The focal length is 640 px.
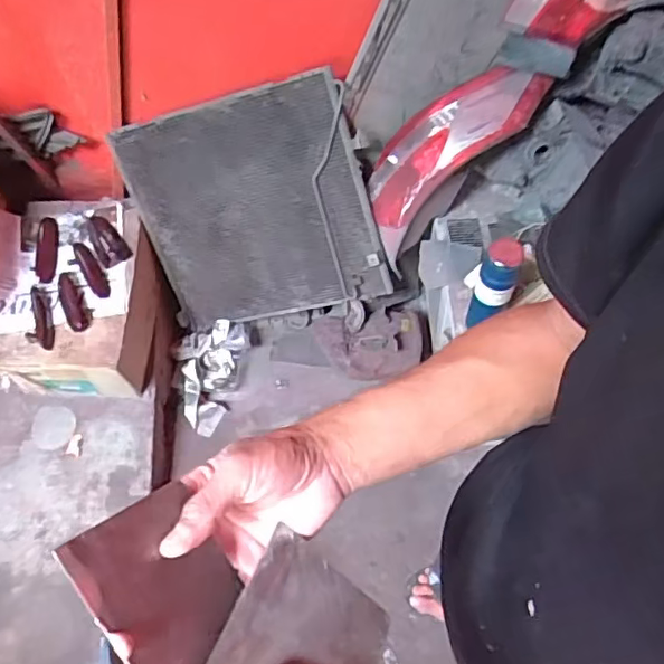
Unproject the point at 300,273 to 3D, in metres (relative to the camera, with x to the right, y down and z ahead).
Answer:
(-0.072, -0.132, 1.449)

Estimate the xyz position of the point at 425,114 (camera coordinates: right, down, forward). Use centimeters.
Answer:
(16.0, -37.2, 110.2)

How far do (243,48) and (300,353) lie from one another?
69.6cm

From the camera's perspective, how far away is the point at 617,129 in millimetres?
1054

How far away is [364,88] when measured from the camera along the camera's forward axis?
1141mm

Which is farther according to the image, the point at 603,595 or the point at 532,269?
the point at 532,269

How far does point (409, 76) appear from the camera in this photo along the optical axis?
3.711 ft

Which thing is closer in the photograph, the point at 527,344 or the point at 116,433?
the point at 527,344

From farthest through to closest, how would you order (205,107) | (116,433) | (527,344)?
1. (116,433)
2. (205,107)
3. (527,344)

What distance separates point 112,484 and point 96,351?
0.992 ft

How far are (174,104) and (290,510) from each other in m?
1.040

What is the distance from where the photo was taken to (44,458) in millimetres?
1451

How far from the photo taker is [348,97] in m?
1.151

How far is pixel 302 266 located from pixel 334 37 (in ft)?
1.591

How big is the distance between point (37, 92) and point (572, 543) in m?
1.367

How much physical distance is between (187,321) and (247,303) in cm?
16.5

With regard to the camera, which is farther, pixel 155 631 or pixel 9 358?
pixel 9 358

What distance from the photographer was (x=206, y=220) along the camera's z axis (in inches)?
55.37

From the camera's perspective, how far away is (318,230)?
1363mm

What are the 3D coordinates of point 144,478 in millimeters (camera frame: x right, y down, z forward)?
(-410, 322, 1410)

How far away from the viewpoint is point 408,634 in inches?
49.45

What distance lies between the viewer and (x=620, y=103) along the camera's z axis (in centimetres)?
103.6

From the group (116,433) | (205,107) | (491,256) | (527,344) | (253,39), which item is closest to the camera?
(527,344)
